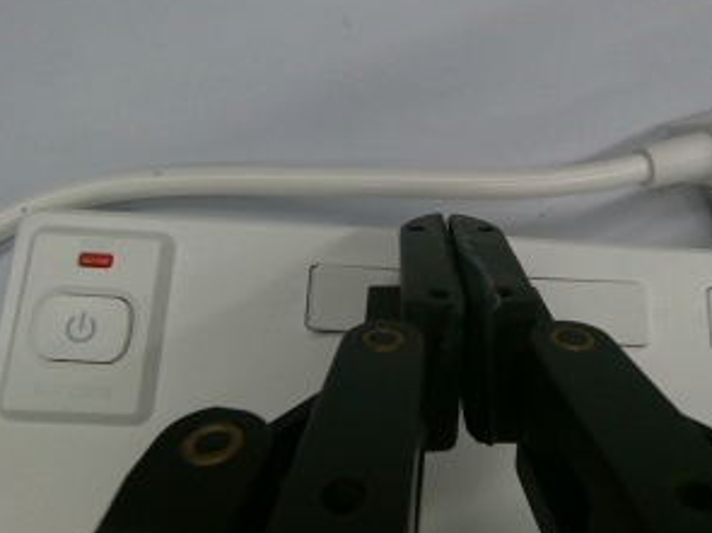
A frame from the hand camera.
What's the overall length of the power button at column 80, row 321 (millimeters)? Leave out the unit.
=> 19
Could you tell me the width of the power button at column 80, row 321 (millimeters)? Leave out the unit.
=> 13
What's the camera depth reading for the power strip (millimeters)? Leave out the unit.
=> 110
Camera-to-power button at column 80, row 321 range (millimeters)? Leave out the unit.
=> 105
What's the distance from my viewpoint to the small red indicator (millimeters)? Leave out the unit.
=> 108
